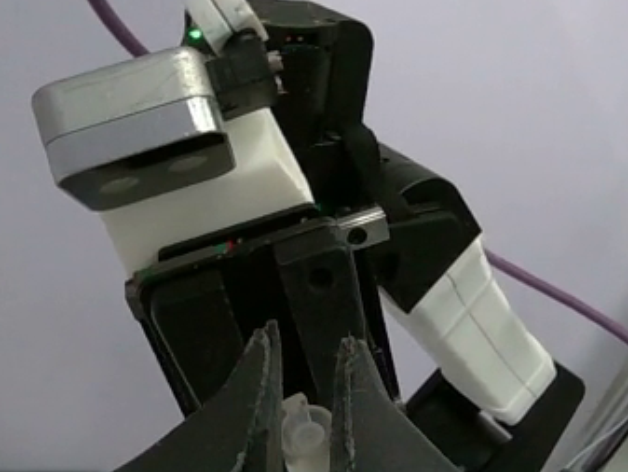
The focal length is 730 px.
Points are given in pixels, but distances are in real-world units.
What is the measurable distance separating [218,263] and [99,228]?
63.1 cm

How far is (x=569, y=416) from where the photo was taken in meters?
0.50

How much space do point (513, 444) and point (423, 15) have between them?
515 millimetres

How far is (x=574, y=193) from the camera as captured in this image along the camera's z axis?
88.0cm

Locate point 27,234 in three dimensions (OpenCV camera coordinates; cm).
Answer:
(-30.7, -0.1, 79.6)

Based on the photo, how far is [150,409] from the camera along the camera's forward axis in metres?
0.83

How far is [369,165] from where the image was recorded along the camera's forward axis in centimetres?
32.1

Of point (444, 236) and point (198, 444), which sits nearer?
point (198, 444)

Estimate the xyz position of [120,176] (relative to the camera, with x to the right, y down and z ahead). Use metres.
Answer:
(-0.048, -0.015, 0.184)

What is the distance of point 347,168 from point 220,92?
0.14 meters

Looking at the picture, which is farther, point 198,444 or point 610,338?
point 610,338

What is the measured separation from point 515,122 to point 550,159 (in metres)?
0.07

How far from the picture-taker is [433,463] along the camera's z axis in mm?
83

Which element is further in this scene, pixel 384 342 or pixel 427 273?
pixel 427 273

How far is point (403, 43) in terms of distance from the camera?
0.82 m

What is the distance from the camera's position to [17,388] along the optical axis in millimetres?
818

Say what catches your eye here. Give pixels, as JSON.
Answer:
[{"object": "translucent pen", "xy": [304, 446]}]

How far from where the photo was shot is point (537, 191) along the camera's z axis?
0.87 meters
